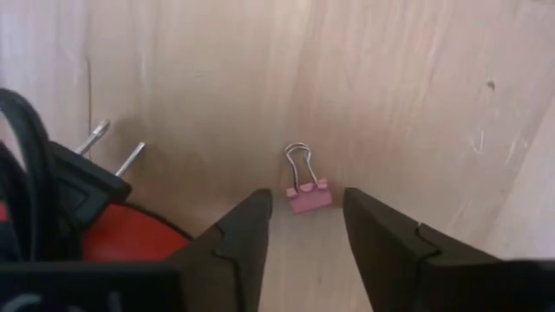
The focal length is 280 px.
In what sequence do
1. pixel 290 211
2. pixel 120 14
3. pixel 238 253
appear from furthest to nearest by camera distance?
1. pixel 290 211
2. pixel 120 14
3. pixel 238 253

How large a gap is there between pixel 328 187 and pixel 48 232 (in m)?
0.084

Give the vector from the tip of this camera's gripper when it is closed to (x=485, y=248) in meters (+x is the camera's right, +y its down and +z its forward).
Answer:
(0.079, 0.021, 0.010)

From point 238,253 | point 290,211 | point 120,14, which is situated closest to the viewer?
point 238,253

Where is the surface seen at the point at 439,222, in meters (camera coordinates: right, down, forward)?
(0.066, 0.027, 0.114)

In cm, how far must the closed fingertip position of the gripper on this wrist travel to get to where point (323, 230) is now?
1.4

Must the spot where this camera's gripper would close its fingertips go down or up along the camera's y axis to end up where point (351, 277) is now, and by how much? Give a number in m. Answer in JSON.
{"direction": "down", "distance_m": 0.033}

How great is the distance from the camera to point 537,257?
0.412 ft

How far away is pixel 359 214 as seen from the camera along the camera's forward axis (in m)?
0.082

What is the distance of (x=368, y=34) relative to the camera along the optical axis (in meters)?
0.093

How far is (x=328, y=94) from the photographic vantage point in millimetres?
98

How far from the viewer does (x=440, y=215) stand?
0.113 m

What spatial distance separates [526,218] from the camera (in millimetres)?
117

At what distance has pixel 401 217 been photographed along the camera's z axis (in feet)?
0.243

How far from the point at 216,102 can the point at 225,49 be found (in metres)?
0.017

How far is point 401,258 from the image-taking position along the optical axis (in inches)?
2.38

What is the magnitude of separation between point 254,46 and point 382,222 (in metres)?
0.066

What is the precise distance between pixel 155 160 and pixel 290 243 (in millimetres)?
60

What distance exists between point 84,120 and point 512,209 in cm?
16.7

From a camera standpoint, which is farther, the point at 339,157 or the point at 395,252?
the point at 339,157

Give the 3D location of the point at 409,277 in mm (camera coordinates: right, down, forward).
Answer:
(27, 25, 57)

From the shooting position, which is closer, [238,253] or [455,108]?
[238,253]

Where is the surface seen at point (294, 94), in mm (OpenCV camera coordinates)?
(6, -21, 97)

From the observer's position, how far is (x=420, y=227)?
0.228 feet

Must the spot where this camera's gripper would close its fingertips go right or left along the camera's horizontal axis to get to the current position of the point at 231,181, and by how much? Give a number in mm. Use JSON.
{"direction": "left", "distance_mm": 27}

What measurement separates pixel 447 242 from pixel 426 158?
5.1 cm
